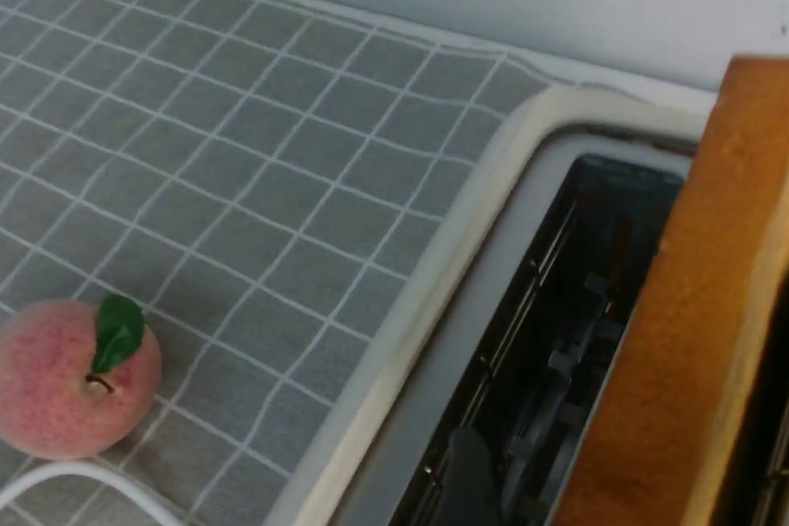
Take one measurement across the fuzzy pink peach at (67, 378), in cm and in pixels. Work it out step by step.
True size: about 7.1 cm
Edges: (37, 456), (95, 309)
Size in pixels = sqrt((95 - 37)^2 + (456 - 309)^2) = 158 px
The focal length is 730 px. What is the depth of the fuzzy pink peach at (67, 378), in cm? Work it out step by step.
Depth = focal length * true size / size in pixels = 730 * 7.1 / 158 = 32.8 cm
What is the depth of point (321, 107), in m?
0.460
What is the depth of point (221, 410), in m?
0.365
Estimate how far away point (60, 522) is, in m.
0.356
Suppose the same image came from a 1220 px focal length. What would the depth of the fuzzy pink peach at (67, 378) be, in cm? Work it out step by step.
Depth = focal length * true size / size in pixels = 1220 * 7.1 / 158 = 54.8 cm
